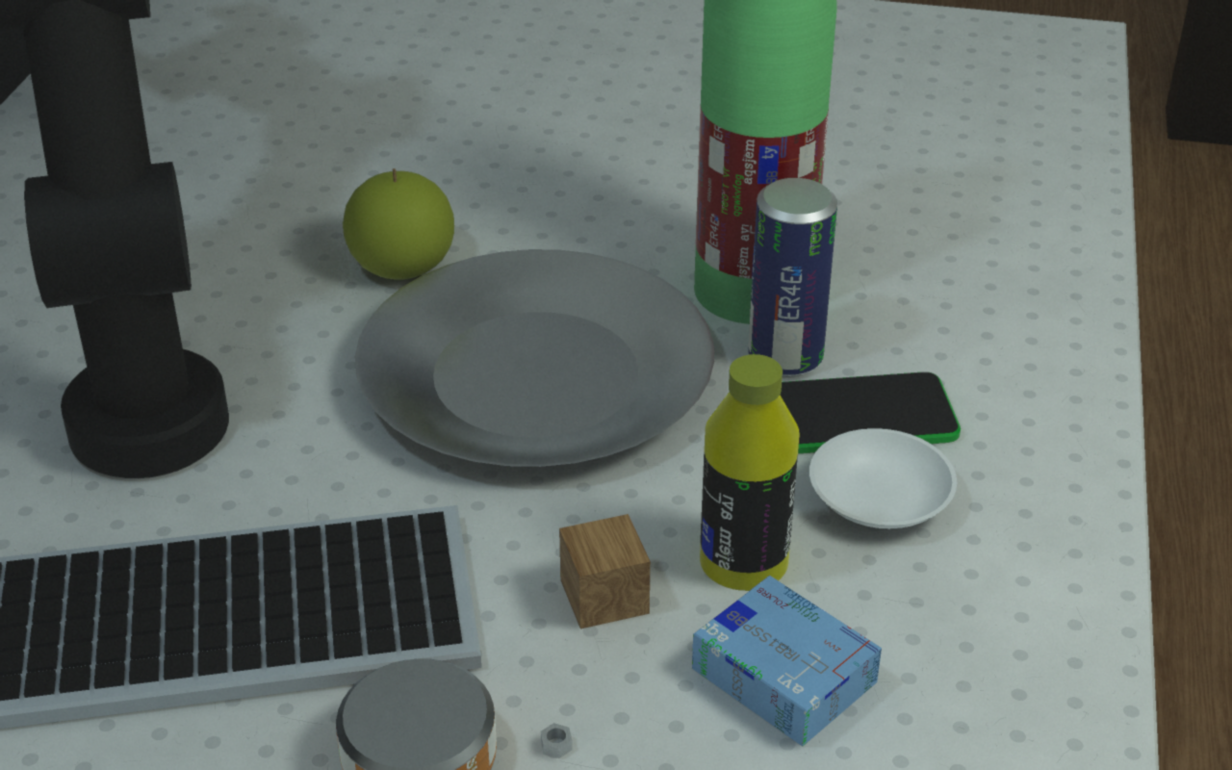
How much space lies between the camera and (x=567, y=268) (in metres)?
1.326

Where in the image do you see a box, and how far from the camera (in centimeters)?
[785,659], 100.4 centimeters

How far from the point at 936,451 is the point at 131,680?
1.691ft

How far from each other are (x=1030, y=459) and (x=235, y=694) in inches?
20.88

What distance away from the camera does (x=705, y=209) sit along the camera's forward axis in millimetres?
1270

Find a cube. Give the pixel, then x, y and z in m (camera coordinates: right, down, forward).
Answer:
[604, 571], at (-0.006, 0.107, 1.040)

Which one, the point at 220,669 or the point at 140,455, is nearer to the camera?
the point at 220,669

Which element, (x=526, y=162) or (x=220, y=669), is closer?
(x=220, y=669)

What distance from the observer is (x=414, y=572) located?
1.077 m

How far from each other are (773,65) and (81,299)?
46.2cm

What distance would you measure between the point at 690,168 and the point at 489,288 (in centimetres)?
24.3

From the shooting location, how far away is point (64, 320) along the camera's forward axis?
1.305 metres

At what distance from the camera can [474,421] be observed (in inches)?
47.60

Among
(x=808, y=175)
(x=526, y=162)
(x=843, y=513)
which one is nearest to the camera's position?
(x=843, y=513)

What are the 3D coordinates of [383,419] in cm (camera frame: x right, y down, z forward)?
(-15.2, 2.2, 118.0)

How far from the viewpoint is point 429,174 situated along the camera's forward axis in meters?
1.463

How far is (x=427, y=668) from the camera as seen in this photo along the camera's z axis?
3.253 feet

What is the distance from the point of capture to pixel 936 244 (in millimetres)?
1384

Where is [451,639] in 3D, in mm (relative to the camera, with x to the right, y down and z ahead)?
(-94, 146, 1033)
